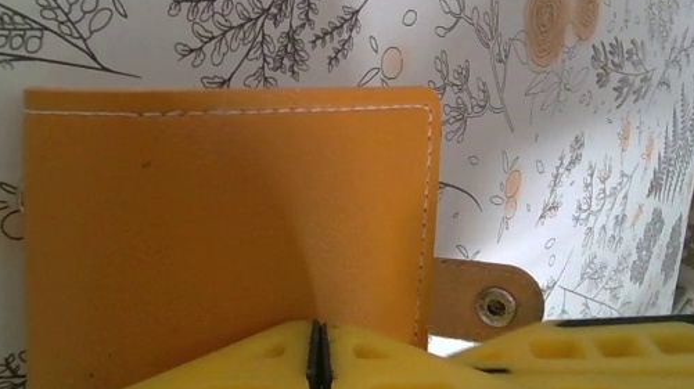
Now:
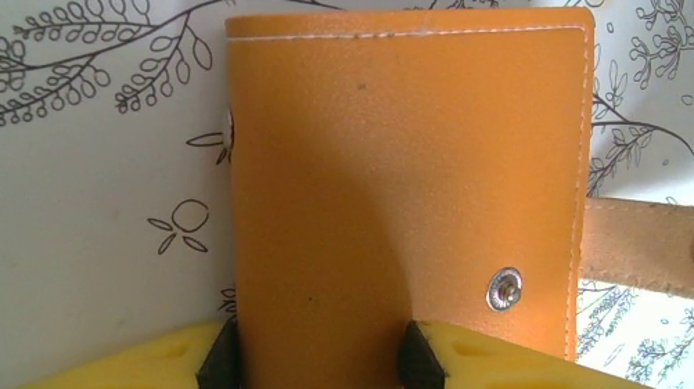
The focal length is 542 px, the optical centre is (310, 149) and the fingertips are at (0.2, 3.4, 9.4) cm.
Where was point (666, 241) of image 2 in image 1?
[456, 291]
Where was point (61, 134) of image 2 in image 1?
out of view
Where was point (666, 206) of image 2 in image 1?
[456, 261]
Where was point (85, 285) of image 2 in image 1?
out of view
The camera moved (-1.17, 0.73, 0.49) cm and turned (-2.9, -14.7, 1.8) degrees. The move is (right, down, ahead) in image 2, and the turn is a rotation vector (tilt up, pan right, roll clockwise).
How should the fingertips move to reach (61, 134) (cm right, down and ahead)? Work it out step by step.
In image 1: out of view, so can't triangulate
Depth by eye ≈ 7.5 cm
Right of the camera = (x − centre x) × depth / focal length = (61 − 310) × 7.5 / 542 = -3.4 cm
Down from the camera = (y − centre y) × depth / focal length = (134 − 149) × 7.5 / 542 = -0.2 cm
From the fingertips = (right, down, depth) − fingertips = (-3.4, -0.2, 7.5) − (0.2, 3.4, 9.4) = (-3.6, -3.6, -1.9) cm
Between the fingers? no
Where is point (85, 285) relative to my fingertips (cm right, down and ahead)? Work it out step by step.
In image 1: out of view, so can't triangulate
Depth by eye ≈ 8.1 cm
Right of the camera = (x − centre x) × depth / focal length = (85 − 310) × 8.1 / 542 = -3.4 cm
Down from the camera = (y − centre y) × depth / focal length = (285 − 149) × 8.1 / 542 = 2.0 cm
From the fingertips = (right, down, depth) − fingertips = (-3.4, 2.0, 8.1) − (0.2, 3.4, 9.4) = (-3.6, -1.4, -1.3) cm
Between the fingers? no
